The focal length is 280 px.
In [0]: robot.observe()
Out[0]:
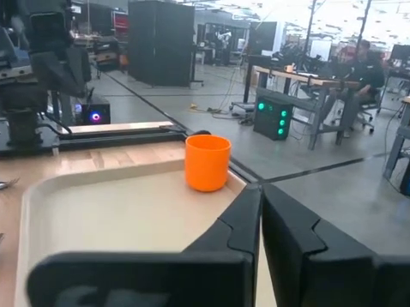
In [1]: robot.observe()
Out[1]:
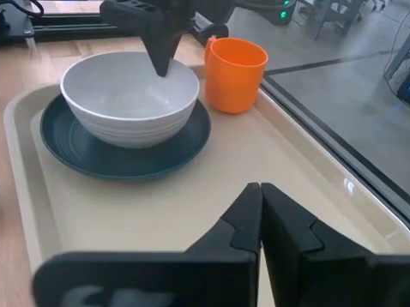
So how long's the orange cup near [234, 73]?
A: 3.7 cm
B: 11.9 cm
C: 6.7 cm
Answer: B
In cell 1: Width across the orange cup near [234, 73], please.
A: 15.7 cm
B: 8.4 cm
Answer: B
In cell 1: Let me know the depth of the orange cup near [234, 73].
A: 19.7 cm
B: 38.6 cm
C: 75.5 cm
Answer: B
